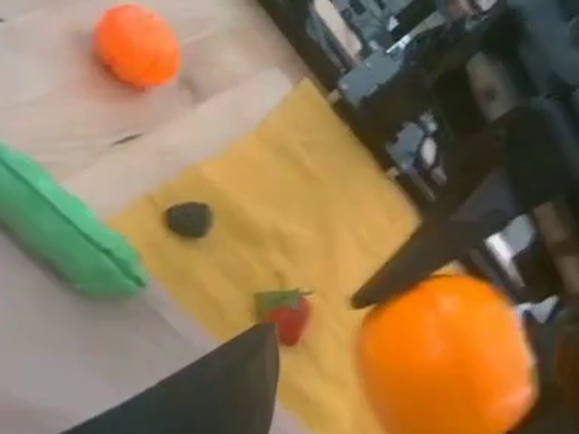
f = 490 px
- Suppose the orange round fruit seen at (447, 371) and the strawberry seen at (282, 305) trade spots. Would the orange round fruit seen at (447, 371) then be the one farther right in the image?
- no
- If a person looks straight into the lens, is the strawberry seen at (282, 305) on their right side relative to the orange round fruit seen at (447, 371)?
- yes
